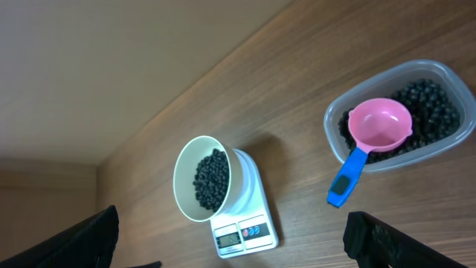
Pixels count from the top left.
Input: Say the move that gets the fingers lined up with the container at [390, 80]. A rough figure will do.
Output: right: 8 in / up: 0 in
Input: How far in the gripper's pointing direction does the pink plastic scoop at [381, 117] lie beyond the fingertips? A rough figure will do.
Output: 10 in
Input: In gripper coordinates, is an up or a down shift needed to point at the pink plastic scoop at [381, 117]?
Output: down
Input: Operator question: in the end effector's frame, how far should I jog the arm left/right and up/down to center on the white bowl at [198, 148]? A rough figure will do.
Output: left: 3 in / down: 7 in
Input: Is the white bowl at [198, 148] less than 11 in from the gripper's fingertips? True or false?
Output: false
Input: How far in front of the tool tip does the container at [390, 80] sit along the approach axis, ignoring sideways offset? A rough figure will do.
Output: 10 in
